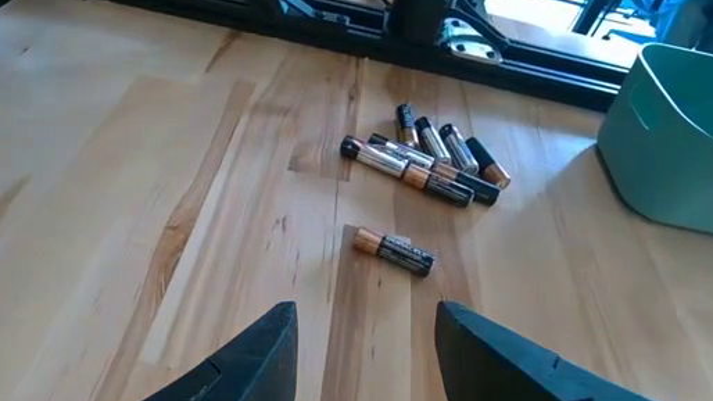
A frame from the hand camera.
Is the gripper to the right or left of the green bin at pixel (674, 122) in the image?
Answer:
Left.
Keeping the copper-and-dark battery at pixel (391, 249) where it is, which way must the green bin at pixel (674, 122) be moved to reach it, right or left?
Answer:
Left.
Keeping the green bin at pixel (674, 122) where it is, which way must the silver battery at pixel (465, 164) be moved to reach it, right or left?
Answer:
Right.
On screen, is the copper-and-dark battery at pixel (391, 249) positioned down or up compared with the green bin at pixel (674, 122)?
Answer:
Down.
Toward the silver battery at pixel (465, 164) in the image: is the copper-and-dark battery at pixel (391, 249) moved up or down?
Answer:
Up.
